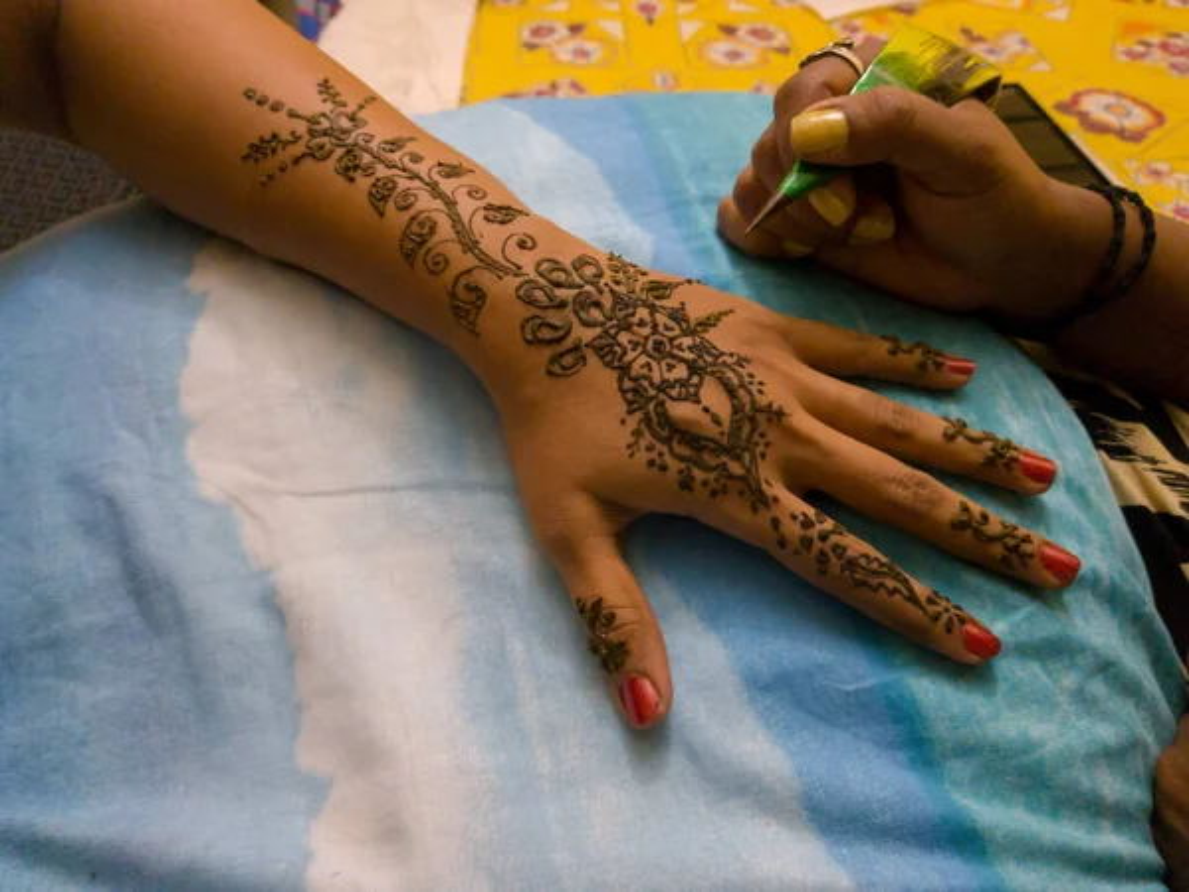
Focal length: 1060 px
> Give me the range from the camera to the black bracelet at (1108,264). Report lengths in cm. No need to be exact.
32 centimetres.
